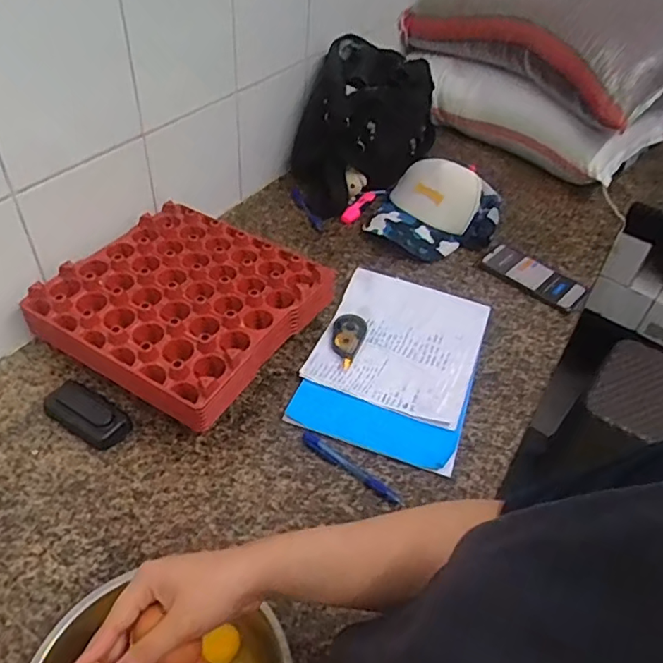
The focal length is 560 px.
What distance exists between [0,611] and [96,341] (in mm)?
288

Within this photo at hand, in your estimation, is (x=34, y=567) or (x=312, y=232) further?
(x=312, y=232)

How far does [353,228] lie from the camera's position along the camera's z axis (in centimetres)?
99.3

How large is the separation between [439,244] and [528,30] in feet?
1.74

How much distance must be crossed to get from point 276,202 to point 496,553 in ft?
2.80

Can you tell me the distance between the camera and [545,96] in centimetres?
115.1

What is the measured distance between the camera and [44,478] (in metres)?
0.61

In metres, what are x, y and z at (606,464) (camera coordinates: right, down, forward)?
(0.626, 0.302, 1.273)

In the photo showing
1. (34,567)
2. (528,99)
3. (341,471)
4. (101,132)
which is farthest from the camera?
(528,99)

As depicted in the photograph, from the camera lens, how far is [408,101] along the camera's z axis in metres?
1.00

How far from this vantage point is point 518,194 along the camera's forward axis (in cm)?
114.3

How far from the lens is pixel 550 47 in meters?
1.07

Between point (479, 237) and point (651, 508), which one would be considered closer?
point (651, 508)

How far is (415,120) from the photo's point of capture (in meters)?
1.04

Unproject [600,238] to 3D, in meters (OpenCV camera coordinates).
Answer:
(0.505, -0.174, 1.050)

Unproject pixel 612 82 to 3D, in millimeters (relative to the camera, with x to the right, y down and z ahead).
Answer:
(523, -463, 1042)

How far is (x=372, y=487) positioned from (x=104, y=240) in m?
0.80

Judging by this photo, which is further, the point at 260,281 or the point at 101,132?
the point at 101,132

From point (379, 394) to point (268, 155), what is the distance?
0.53 meters

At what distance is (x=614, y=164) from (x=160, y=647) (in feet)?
4.06

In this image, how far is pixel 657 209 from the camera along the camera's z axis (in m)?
1.20

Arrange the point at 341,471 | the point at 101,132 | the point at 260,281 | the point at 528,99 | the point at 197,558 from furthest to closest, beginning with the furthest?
1. the point at 528,99
2. the point at 101,132
3. the point at 260,281
4. the point at 341,471
5. the point at 197,558

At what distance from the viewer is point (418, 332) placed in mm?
803
